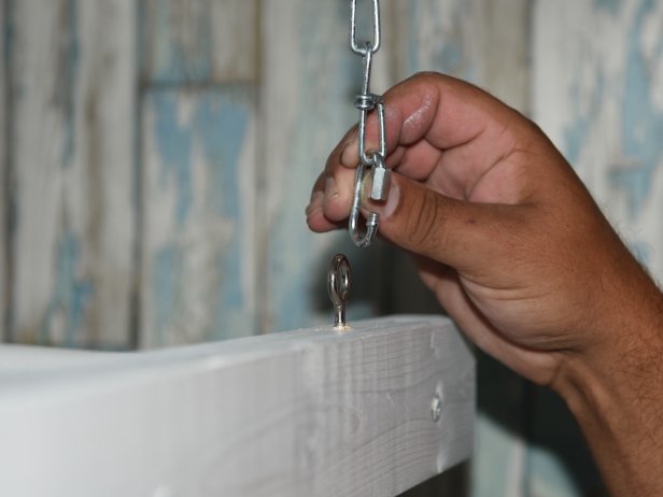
the silver carabiner located at 355,214 maximum length (centimetres): 4
